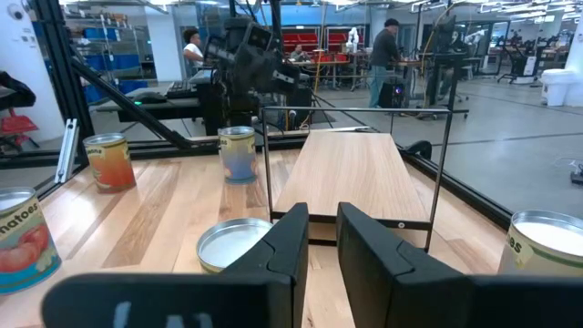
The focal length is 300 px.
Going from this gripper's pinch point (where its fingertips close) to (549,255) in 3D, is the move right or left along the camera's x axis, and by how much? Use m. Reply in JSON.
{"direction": "right", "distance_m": 0.193}

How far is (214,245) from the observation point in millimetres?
384

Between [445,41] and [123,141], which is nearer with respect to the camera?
[123,141]

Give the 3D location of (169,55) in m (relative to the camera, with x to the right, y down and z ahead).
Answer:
(-1.850, -1.590, 4.238)

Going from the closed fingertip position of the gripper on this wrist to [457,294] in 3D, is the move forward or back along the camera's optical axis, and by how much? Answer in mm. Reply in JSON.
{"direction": "back", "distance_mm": 69}

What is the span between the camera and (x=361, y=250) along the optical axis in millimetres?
77

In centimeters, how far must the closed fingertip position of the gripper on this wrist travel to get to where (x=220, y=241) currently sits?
31.3

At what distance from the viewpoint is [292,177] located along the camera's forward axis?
1.628ft

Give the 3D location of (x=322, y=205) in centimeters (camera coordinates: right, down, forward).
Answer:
(3.4, 5.6, 40.6)

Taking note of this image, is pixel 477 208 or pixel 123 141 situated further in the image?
pixel 123 141

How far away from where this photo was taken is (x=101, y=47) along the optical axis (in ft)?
13.49

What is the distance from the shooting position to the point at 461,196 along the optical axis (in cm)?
50.1

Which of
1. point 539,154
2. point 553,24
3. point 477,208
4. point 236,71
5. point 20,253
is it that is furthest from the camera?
point 553,24

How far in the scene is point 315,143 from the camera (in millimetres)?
673

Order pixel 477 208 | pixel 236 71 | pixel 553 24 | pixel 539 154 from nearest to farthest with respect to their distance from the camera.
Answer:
1. pixel 477 208
2. pixel 236 71
3. pixel 539 154
4. pixel 553 24

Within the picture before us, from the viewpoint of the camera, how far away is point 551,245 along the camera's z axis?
236 millimetres

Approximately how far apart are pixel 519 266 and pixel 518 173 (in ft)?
9.85

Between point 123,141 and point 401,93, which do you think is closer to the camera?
point 123,141

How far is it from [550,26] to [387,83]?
2.52 meters

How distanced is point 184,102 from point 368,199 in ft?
3.03

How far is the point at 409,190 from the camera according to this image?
1.459ft

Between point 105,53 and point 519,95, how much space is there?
6968 mm

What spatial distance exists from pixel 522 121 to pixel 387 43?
2.18 meters

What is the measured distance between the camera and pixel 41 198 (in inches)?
21.00

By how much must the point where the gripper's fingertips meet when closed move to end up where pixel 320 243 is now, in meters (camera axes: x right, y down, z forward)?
(0.021, 0.089, 0.291)

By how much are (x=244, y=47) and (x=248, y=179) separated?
0.821 ft

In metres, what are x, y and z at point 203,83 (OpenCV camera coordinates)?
(-0.352, -0.306, 1.102)
